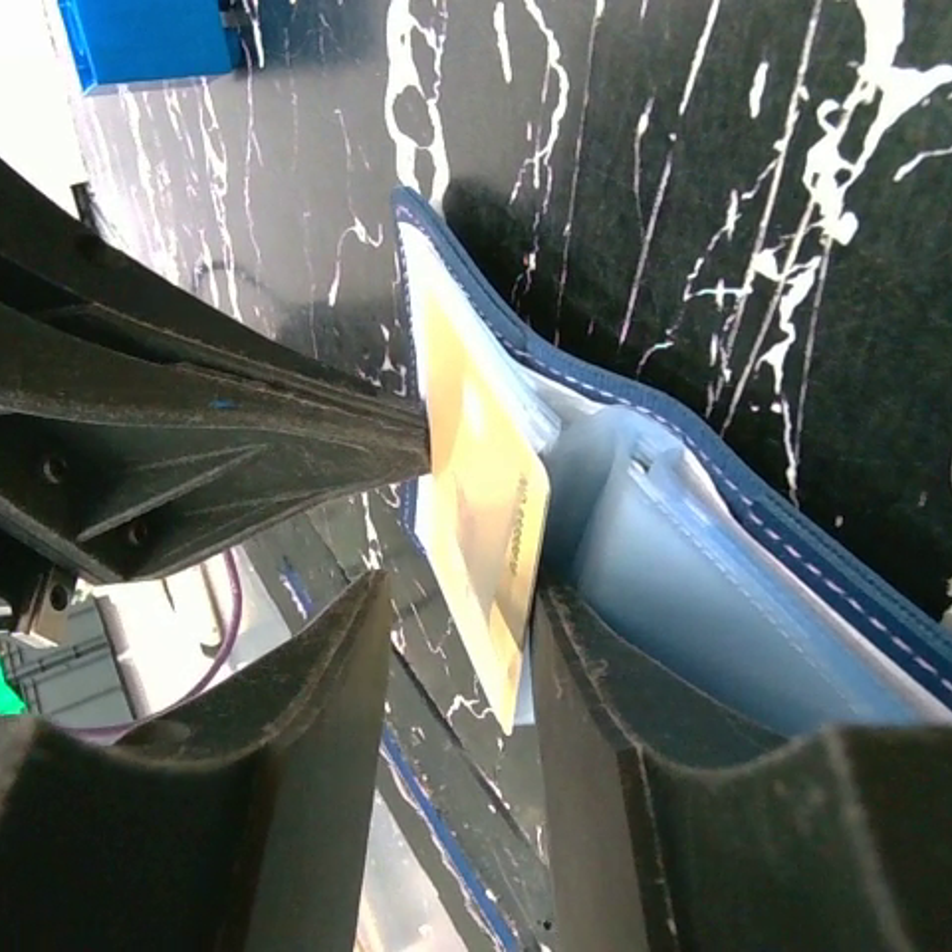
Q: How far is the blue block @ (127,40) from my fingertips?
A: That's about 17.6 centimetres.
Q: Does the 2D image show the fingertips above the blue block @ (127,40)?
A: No.
